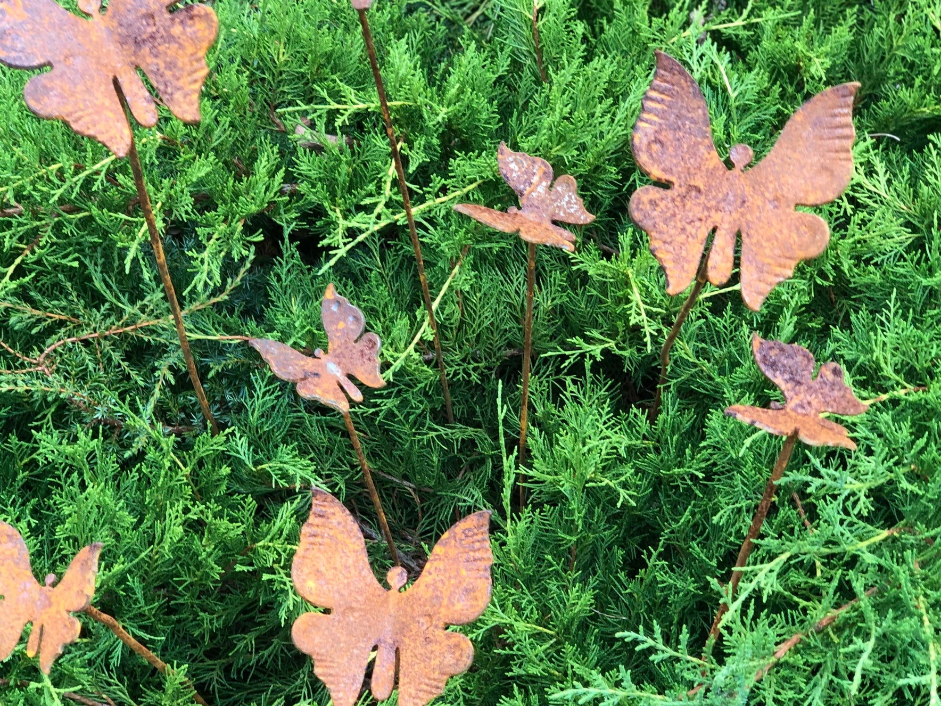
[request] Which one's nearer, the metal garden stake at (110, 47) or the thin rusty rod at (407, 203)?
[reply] The metal garden stake
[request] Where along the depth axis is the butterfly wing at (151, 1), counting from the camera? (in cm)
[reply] 83 centimeters
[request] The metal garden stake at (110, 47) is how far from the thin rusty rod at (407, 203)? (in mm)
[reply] 210 millimeters
